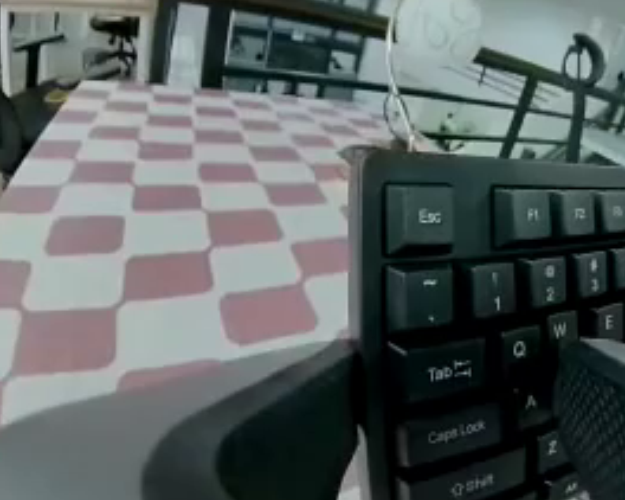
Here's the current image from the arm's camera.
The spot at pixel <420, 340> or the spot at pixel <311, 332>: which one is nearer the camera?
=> spot at pixel <420, 340>
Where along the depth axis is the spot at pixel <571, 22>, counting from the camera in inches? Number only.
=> 160
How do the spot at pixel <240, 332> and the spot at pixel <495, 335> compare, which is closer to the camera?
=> spot at pixel <495, 335>
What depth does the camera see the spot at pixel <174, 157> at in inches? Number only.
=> 23
